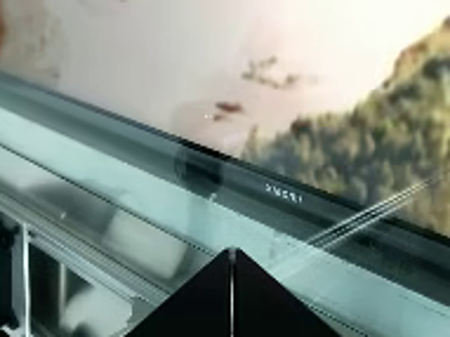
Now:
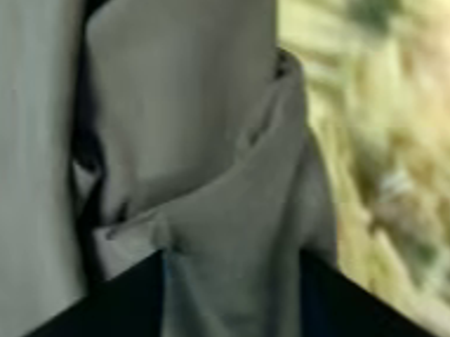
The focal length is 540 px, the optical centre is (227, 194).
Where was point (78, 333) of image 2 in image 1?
on the gripper
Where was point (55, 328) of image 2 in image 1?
on the gripper
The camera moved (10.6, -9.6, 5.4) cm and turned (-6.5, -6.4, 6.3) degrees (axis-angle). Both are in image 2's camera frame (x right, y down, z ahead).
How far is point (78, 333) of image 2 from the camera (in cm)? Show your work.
Same point in image 1: it moves with the camera, so can't triangulate
Depth ≈ 11.3 cm
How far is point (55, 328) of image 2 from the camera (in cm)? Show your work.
Same point in image 1: it moves with the camera, so can't triangulate
Depth ≈ 11.7 cm
